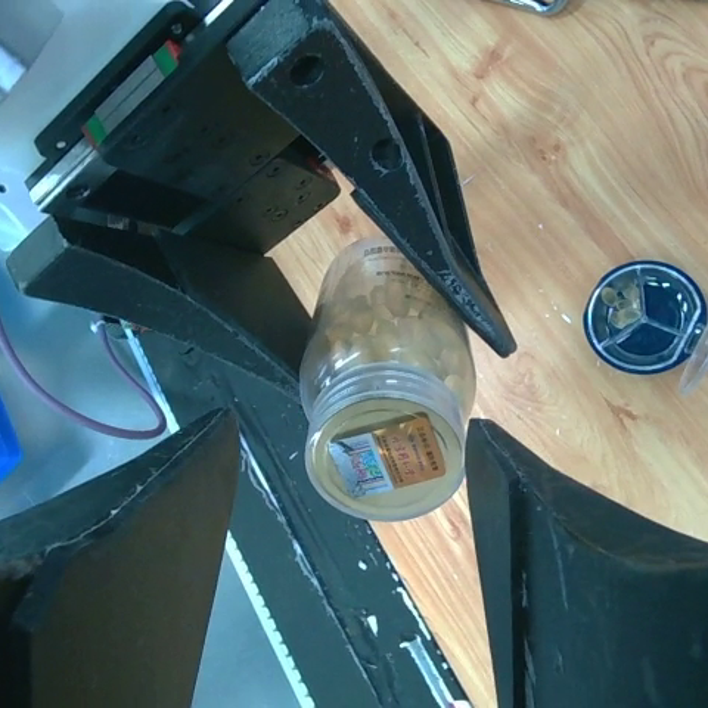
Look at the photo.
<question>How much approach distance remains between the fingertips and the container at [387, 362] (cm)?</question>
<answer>1.7 cm</answer>
